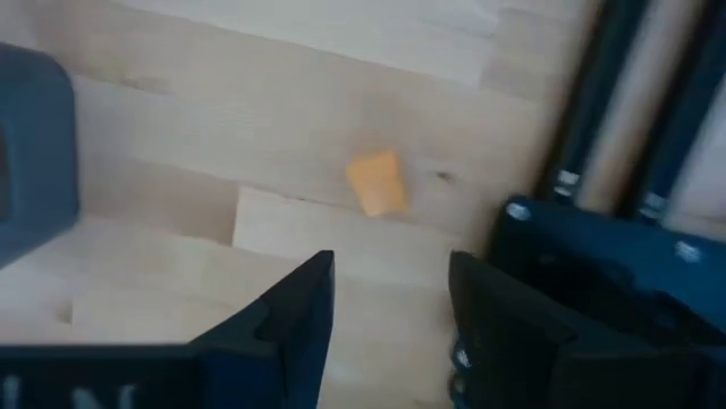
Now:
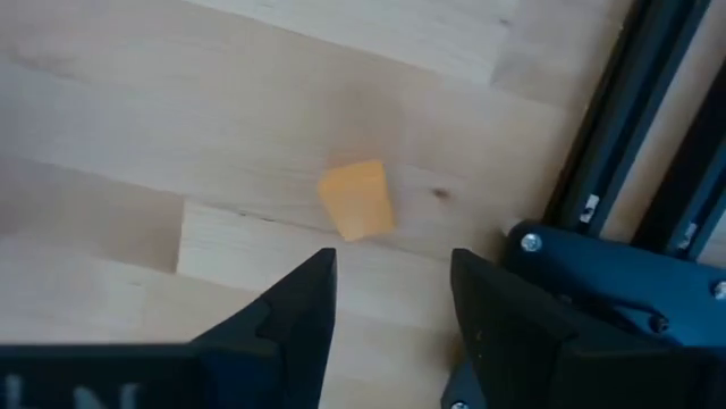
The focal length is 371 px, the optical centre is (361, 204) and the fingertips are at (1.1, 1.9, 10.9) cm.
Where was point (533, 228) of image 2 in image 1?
[523, 202]
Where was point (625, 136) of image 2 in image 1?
[594, 124]
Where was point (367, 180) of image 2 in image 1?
[383, 167]
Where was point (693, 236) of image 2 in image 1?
[661, 208]
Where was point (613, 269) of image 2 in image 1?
[590, 234]
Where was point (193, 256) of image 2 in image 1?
[246, 231]
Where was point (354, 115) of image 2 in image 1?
[372, 115]
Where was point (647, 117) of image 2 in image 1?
[612, 106]
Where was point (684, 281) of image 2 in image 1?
[652, 243]
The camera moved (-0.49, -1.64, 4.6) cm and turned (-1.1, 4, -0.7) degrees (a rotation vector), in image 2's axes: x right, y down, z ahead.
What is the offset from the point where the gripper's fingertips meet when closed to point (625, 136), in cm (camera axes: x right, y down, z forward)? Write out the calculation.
In image 1: (594, 124)
Lens distortion: small
Without the rotation = (594, 124) rotated by (1.1, -4, 0.7) degrees = (561, 122)
Shift in x = 561 - 625 = -64 px
Pixels from centre = 561 - 361 = 200 px
Depth = (focal length * move right - pixels from centre * move ahead) / shift = (371 * (-0.49) - 200 * 4.6) / (-64) = (-181.79 - 920) / (-64) = -1101.79 / (-64) = 17.2 cm
Right of the camera: about 12.4 cm
Down from the camera: about -3.2 cm
From the fingertips = (right, down, depth) - fingertips = (12.4, -3.2, 17.2) - (1.1, 1.9, 10.9) = (11.3, -5.1, 6.3) cm
Between the fingers? no
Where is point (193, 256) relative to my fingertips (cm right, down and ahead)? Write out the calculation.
In image 1: (246, 231)
Lens distortion: small
Without the rotation = (246, 231) rotated by (1.1, -4, 0.7) degrees = (217, 223)
Shift in y = 223 - 256 = -33 px
Pixels from centre = 223 - 204 = 19 px
Depth = (focal length * move down - pixels from centre * move ahead) / shift = (371 * (-1.64) - 19 * 4.6) / (-33) = (-608.44 - 87.4) / (-33) = -695.84 / (-33) = 21.1 cm
Right of the camera = (x - centre x) * depth / focal length = (193 - 361) * 21.1 / 371 = -9.6 cm
Down from the camera = (y - centre y) * depth / focal length = (256 - 204) * 21.1 / 371 = 3.0 cm
From the fingertips = (right, down, depth) - fingertips = (-9.6, 3.0, 21.1) - (1.1, 1.9, 10.9) = (-10.7, 1.1, 10.2) cm
Between the fingers? no
